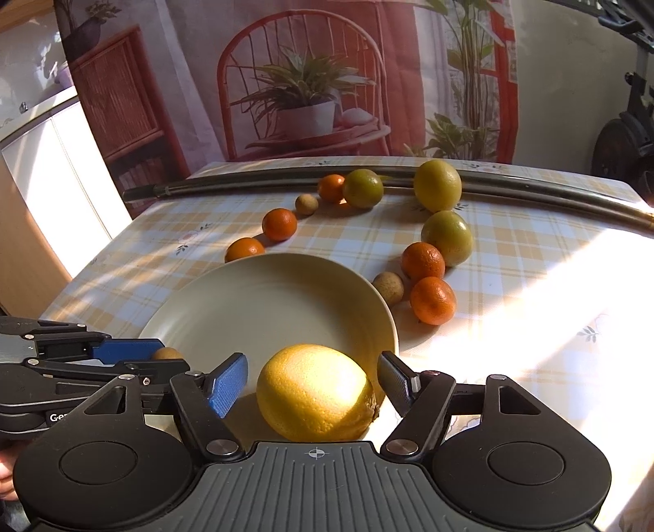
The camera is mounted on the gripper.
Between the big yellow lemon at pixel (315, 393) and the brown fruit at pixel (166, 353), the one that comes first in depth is the big yellow lemon.
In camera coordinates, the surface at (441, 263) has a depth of 22 cm.
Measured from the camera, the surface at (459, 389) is 8 cm away.
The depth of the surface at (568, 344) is 17 cm.
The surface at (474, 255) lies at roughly 26 cm from the camera.
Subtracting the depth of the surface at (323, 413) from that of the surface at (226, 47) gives 39 cm.
